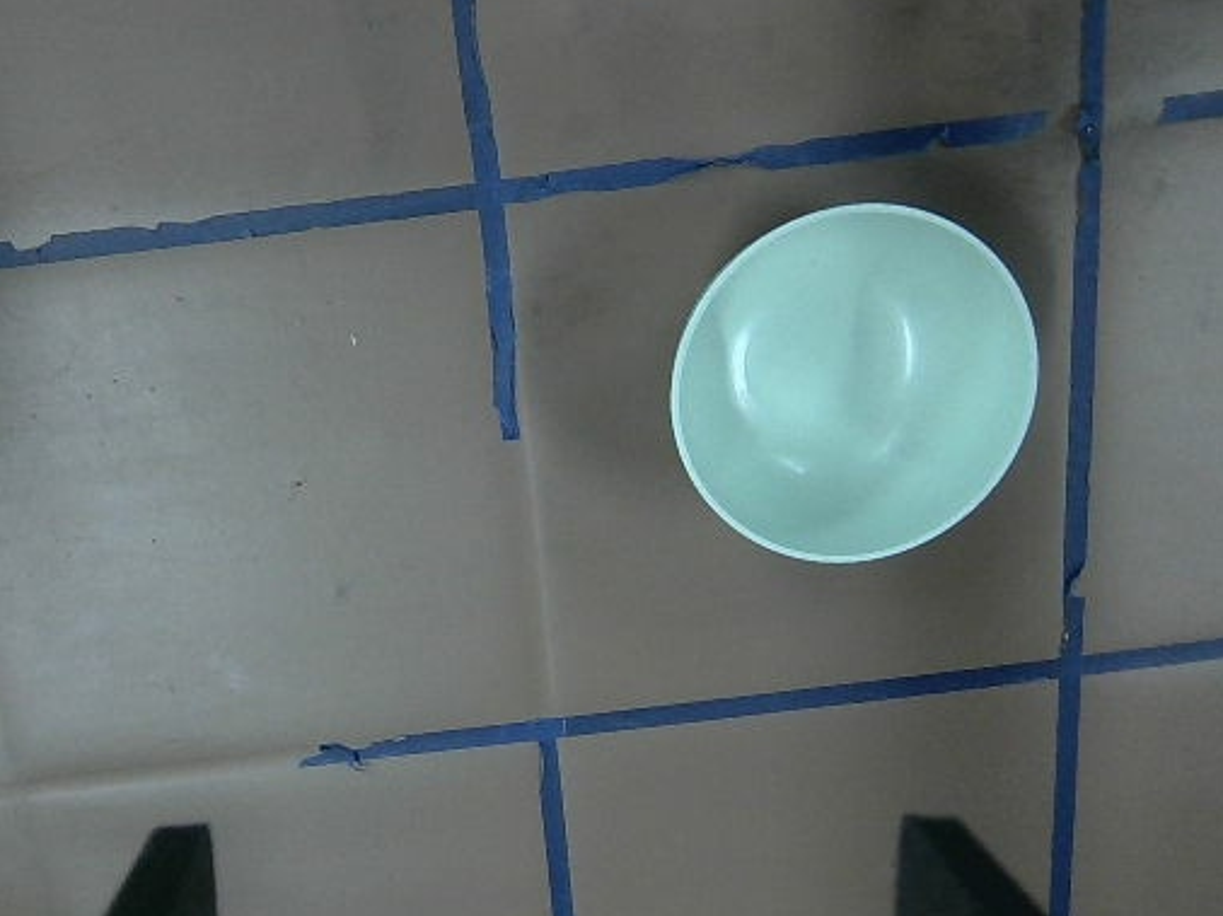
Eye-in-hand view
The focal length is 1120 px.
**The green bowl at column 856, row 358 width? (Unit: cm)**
Around 13.2cm

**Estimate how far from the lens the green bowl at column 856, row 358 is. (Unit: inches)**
Around 18.0in

